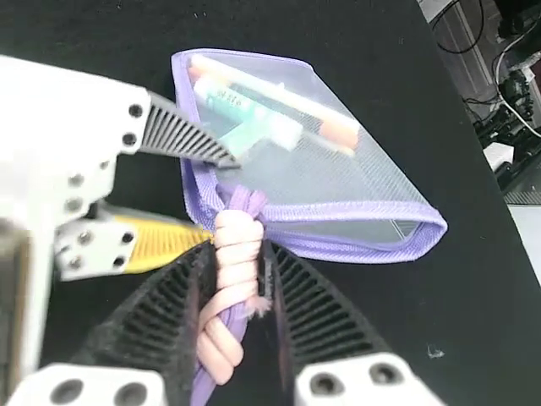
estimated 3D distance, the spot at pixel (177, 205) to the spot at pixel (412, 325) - 27cm
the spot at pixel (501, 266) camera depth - 44cm
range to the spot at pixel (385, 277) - 38cm
